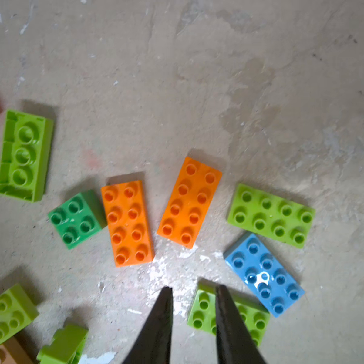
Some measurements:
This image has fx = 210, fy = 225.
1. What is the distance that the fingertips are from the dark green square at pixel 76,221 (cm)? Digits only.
11.3
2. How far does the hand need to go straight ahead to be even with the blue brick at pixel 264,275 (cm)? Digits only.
5.6
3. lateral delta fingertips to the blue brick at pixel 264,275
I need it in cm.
right by 5.8
